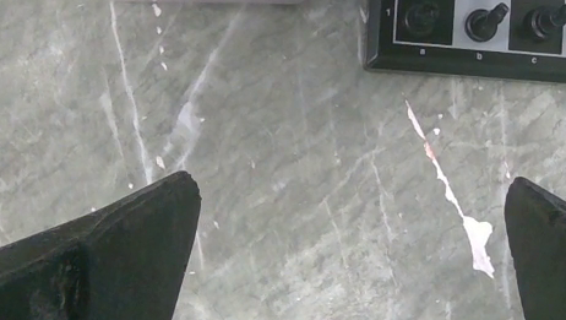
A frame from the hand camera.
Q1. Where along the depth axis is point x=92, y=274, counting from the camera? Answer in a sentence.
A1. The z-distance from the camera to point x=92, y=274 is 10.1 cm.

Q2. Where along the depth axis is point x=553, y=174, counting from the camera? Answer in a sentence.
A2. The z-distance from the camera to point x=553, y=174 is 29.2 cm.

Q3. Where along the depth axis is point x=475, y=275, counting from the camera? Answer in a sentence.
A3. The z-distance from the camera to point x=475, y=275 is 29.9 cm.

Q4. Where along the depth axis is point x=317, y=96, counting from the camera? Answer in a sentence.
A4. The z-distance from the camera to point x=317, y=96 is 29.6 cm.

